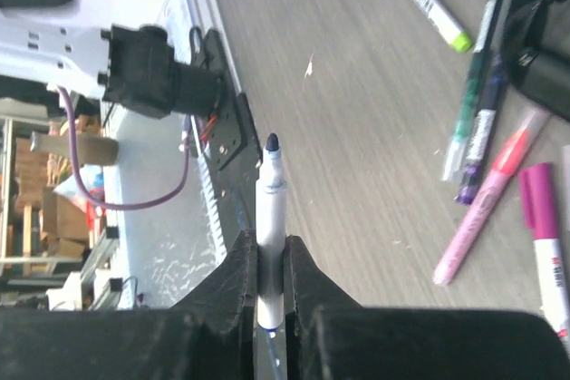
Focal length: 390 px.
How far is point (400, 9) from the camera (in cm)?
30.0
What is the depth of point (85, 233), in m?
3.41
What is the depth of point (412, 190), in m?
0.28
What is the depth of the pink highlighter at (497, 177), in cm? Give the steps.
Actual span ≈ 11.9 cm
Endpoints: (435, 283), (539, 109)
Apparent span = √((539 − 435)² + (283 − 109)²) = 203 px
Depth = focal length × actual span / apparent span = 390 × 11.9 / 203 = 22.9 cm
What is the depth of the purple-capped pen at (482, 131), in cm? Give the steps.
Actual span ≈ 8.8 cm
Endpoints: (465, 203), (501, 58)
Apparent span = √((501 − 465)² + (203 − 58)²) = 149 px
Depth = focal length × actual span / apparent span = 390 × 8.8 / 149 = 23.0 cm
